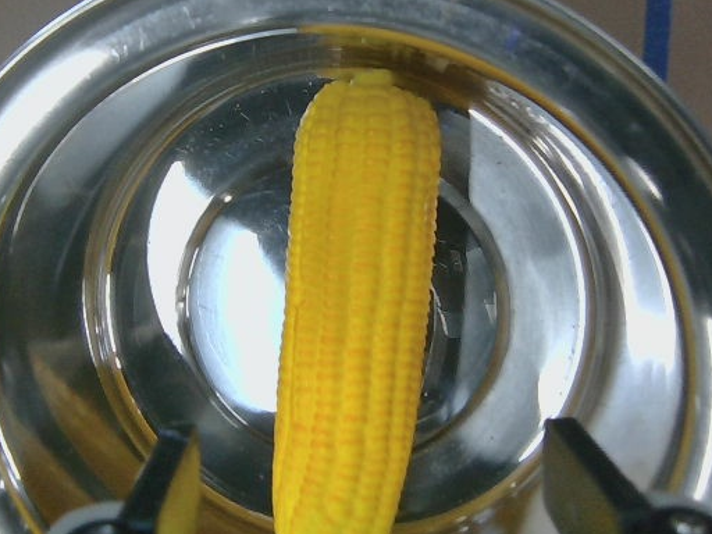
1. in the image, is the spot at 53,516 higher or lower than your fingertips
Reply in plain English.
In the image, the spot at 53,516 appears lower than the fingertips.
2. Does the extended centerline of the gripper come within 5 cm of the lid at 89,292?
no
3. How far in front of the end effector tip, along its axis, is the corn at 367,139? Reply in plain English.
3.5 cm or so.
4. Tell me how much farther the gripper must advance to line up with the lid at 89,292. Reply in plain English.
That'd be 8.5 cm.
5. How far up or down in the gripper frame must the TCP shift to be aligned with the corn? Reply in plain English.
Around 7.5 cm up, I think.
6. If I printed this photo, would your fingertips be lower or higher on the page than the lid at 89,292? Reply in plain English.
In the photo, the fingertips appear lower than the lid at 89,292.
